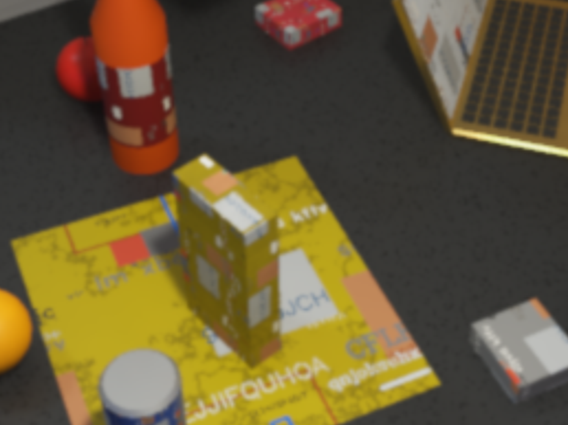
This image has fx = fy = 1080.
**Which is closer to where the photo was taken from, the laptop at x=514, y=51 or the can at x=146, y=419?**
can

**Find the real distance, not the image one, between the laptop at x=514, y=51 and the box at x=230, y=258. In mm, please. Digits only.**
582

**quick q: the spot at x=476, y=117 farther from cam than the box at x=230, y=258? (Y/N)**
Y

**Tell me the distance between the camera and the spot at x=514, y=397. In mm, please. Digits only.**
1000

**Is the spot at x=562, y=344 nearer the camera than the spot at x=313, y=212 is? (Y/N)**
Y

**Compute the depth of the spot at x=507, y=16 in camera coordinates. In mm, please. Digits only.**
1404

